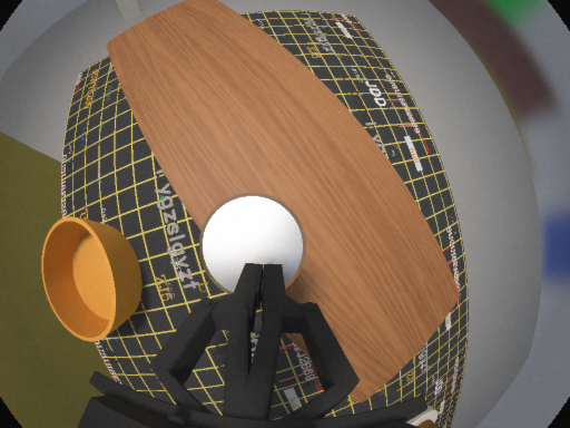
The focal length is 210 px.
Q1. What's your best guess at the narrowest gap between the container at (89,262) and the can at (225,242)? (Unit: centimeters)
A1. 7.4 cm

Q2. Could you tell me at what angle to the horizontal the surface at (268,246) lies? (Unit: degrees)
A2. 0 degrees

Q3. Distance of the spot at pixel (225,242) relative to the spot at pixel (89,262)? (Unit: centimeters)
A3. 17.2 cm

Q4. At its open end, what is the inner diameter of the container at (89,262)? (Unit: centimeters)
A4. 10.7 cm

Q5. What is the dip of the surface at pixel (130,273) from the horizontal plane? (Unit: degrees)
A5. 86 degrees

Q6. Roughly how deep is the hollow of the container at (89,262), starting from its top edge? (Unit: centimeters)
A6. 4.7 cm

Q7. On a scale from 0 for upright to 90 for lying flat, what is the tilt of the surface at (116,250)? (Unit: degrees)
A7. 3 degrees

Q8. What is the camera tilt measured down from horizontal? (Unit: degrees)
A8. 79 degrees

